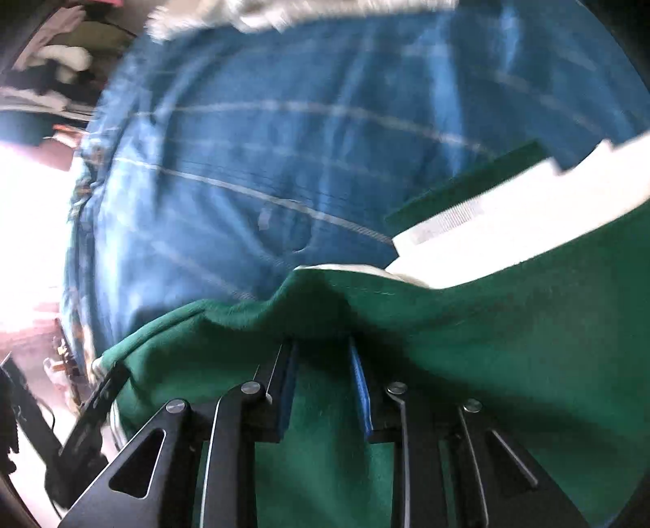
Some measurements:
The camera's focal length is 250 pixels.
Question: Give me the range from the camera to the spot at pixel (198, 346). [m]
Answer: 0.113 meters or so.

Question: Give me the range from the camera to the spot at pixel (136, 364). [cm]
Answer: 10.9 centimeters.

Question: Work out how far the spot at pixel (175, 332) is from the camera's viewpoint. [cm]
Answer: About 11.1 centimeters from the camera.

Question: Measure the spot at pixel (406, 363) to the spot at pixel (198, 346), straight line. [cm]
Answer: I'd say 10.1 centimeters.

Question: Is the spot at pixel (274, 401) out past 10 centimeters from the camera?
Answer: no

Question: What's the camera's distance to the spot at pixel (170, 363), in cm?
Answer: That's 11.2 centimeters.

